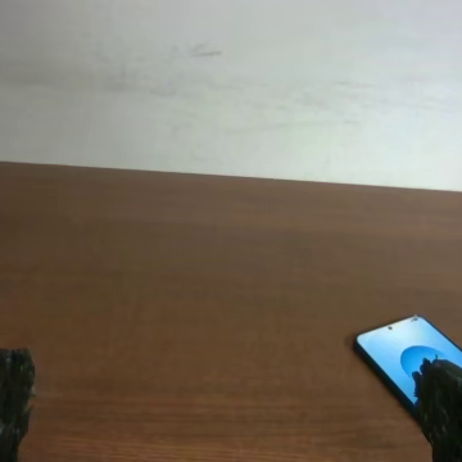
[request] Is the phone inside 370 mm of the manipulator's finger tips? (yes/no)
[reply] Yes.
